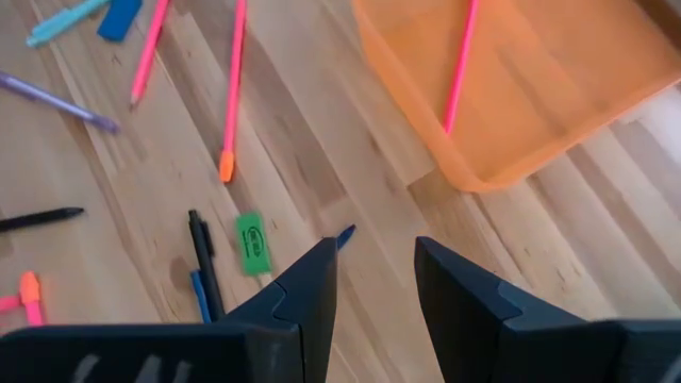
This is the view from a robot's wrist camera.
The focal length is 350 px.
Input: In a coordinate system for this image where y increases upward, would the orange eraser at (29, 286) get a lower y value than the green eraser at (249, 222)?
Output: yes
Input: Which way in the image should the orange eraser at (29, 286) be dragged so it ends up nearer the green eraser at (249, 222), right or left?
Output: right
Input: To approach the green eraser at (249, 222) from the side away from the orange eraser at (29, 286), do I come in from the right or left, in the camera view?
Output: right
